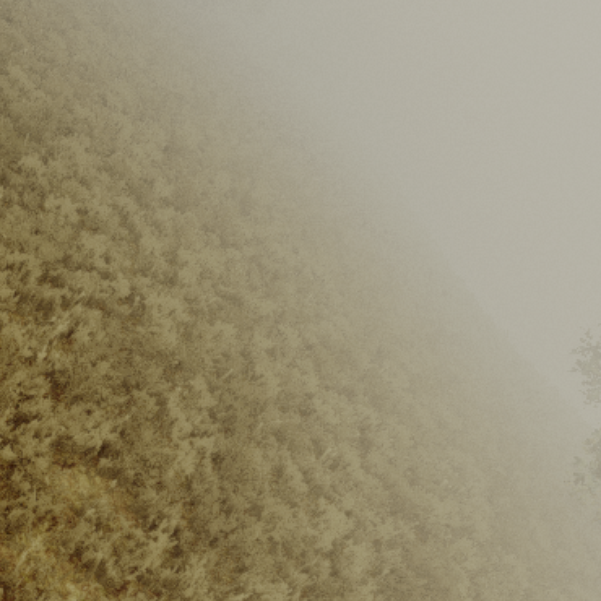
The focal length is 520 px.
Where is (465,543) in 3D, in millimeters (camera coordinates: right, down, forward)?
(2758, 4204, 9229)

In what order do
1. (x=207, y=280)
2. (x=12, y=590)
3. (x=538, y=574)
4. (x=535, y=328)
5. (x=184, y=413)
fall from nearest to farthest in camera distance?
(x=12, y=590), (x=184, y=413), (x=207, y=280), (x=538, y=574), (x=535, y=328)

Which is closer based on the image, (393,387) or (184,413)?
(184,413)

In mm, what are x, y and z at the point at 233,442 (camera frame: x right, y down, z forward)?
(-884, 1828, 6476)

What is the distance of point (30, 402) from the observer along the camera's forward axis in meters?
4.49

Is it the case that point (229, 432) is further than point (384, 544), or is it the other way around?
point (384, 544)

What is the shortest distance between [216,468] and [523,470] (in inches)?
472

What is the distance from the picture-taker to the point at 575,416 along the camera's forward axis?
32845 millimetres

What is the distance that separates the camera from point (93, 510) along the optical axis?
434cm

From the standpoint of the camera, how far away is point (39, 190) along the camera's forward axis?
24.8 feet

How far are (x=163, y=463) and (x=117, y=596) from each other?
1430 millimetres

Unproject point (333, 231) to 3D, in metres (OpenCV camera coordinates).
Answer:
(1.01, -2.35, 18.99)

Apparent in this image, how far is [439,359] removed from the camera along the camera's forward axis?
1698 cm

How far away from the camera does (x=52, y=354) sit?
5.39m

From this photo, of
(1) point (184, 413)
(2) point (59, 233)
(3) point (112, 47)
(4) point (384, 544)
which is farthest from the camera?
(3) point (112, 47)

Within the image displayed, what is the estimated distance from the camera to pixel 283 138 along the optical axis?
1081 inches

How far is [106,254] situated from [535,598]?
33.6 ft

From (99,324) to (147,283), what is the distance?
6.44 ft

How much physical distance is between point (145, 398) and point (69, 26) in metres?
12.9

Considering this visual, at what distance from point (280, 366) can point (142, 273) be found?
2.89 meters

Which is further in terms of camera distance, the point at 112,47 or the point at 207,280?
the point at 112,47
